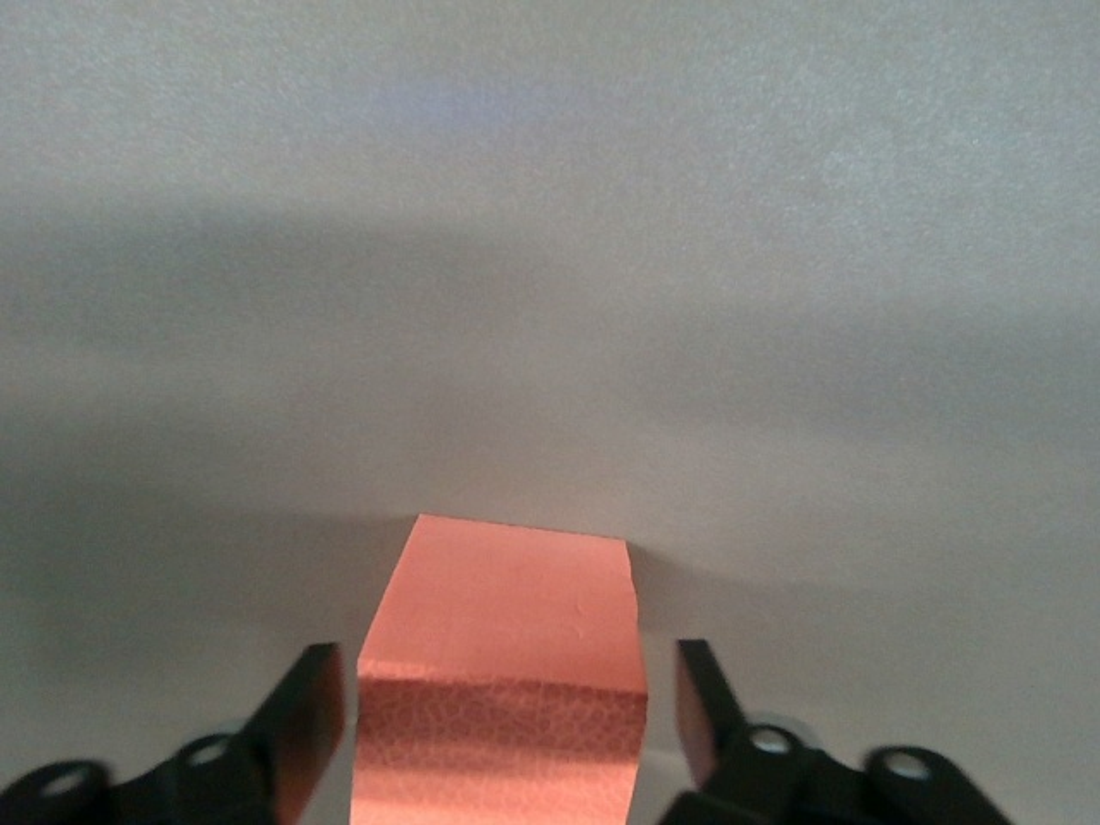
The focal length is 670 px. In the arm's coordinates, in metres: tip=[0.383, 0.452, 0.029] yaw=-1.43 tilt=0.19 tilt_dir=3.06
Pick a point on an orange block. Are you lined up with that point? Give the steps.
Orange block: pixel (502, 662)
Going straight down, the gripper lands at: (510, 657)
Gap right in the image ~ 0.002 m
Gap up in the image ~ 0.020 m
Image right, in the arm's axes = (cos(yaw), sin(yaw)) = (cos(-1.43), sin(-1.43)) = (0.140, -0.990)
Image up, in the arm's axes = (-sin(yaw), cos(yaw)) = (0.990, 0.140)
Move = gap right * image right + gap up * image up = 0.002 * (0.140, -0.990) + 0.020 * (0.990, 0.140) = (0.020, 0.001) m
New position = tip + move = (0.383, 0.452) + (0.020, 0.001) = (0.403, 0.453) m
Length of the move = sqrt(0.020**2 + 0.001**2) = 0.02002 m
Lined up (within 0.02 m)? 0.02002 >= 0.02, so no
